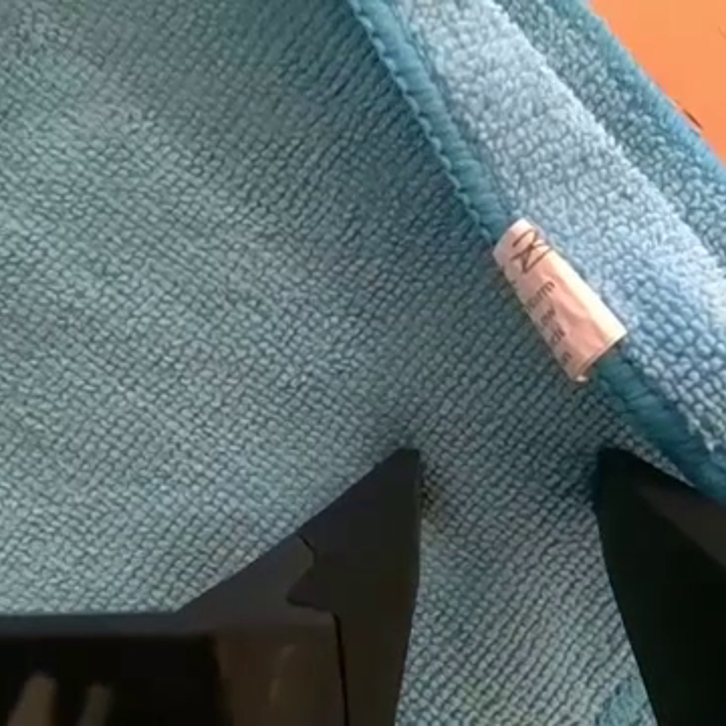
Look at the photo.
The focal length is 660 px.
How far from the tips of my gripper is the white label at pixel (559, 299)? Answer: 3.2 cm
